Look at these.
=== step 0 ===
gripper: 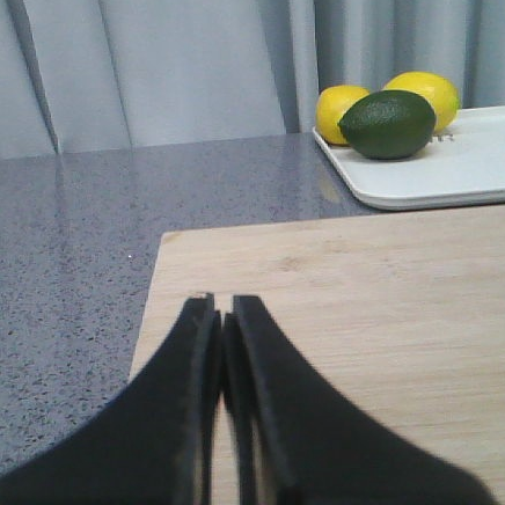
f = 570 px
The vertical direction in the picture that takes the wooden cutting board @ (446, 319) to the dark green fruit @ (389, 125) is up.
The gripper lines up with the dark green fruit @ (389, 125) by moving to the right.
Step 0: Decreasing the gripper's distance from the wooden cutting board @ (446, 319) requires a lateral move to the right.
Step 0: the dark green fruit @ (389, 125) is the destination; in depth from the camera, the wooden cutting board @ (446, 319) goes farther
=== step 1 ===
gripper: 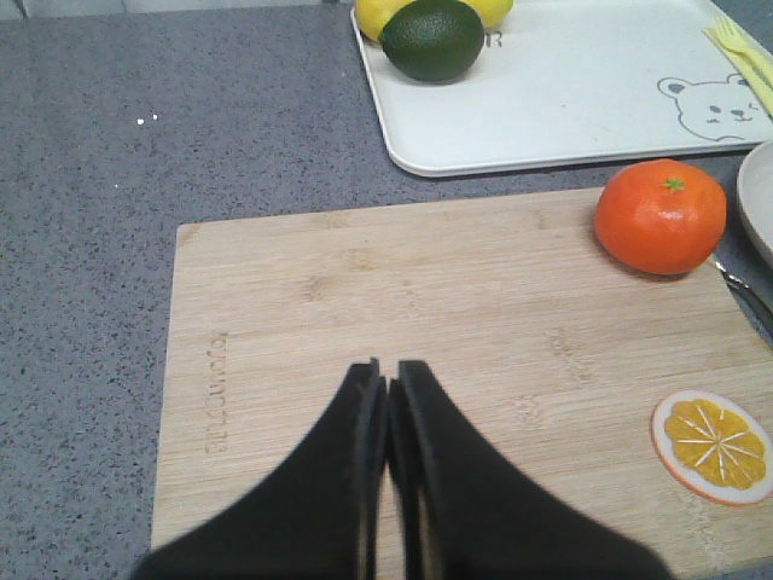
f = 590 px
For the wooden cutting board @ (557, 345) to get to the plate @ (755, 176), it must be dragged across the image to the right.
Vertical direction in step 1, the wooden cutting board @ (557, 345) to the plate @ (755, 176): up.
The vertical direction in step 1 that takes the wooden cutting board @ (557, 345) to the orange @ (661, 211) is up.
